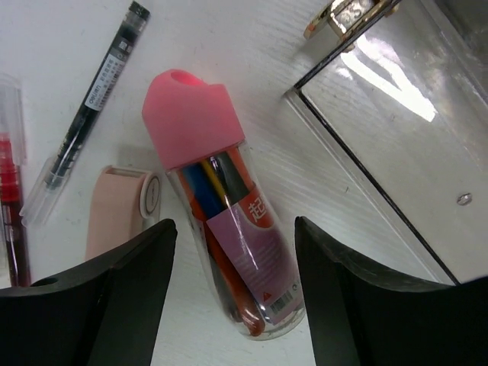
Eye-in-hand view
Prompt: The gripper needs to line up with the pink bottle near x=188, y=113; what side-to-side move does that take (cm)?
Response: 1.9 centimeters left

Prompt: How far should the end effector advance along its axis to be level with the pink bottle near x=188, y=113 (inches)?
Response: 0.9 inches

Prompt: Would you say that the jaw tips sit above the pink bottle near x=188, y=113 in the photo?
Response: Nope

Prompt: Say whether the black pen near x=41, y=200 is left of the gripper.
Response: Yep

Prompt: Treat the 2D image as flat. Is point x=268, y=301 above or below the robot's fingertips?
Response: Below

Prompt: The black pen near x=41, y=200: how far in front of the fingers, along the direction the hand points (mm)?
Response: 28 millimeters

